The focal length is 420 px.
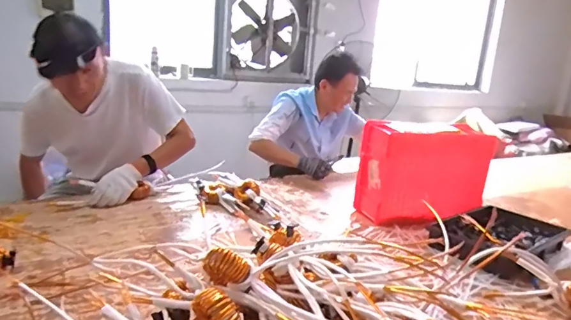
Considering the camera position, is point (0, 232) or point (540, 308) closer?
point (540, 308)

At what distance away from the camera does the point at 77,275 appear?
854 millimetres

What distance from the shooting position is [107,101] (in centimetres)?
121.8

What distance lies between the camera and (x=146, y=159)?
1.292 metres

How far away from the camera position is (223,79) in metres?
2.897

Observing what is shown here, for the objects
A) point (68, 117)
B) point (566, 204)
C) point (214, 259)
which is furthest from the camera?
point (566, 204)

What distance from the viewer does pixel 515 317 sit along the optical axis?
82.4 centimetres

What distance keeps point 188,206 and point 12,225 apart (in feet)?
1.428

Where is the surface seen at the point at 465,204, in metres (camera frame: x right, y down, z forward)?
(0.542, 0.133, 1.273)

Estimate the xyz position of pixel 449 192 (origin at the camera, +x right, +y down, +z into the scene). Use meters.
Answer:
(0.486, 0.096, 1.256)

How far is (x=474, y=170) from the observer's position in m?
1.261

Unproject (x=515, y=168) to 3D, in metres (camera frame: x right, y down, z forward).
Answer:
(1.193, 0.045, 2.195)

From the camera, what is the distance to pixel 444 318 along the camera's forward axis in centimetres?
78.8

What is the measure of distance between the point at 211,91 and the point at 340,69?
127.5cm

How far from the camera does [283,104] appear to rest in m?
1.680

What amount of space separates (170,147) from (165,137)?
63mm

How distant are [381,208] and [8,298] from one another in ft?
2.971

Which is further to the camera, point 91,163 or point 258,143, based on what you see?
point 258,143

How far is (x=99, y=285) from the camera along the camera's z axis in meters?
0.772

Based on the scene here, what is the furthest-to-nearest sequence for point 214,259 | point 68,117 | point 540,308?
1. point 68,117
2. point 540,308
3. point 214,259

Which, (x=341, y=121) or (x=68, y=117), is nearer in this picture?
(x=68, y=117)

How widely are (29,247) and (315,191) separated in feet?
2.944

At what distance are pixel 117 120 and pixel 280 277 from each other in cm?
81.9
